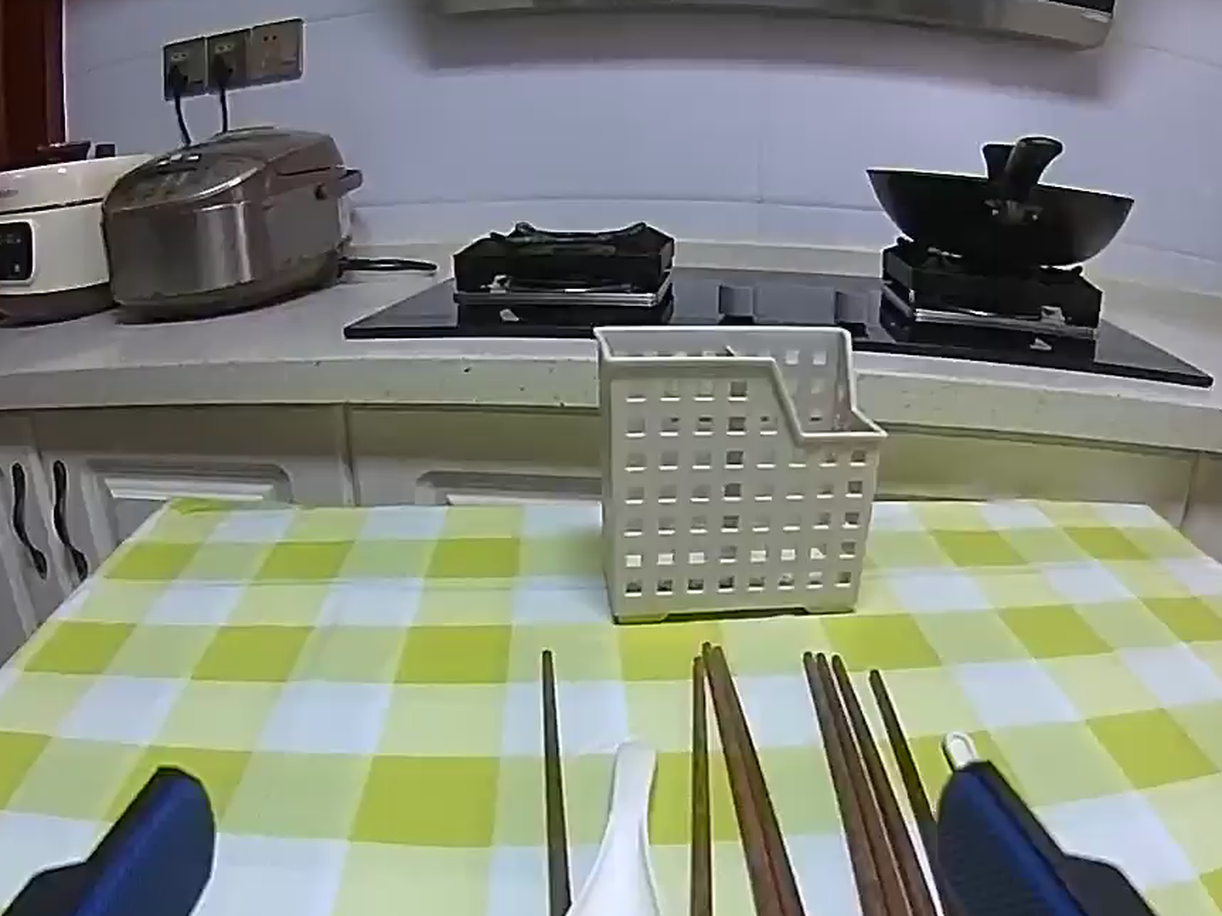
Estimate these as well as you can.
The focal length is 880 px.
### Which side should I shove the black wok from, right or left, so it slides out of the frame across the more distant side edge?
right

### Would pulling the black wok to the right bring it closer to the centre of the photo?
no

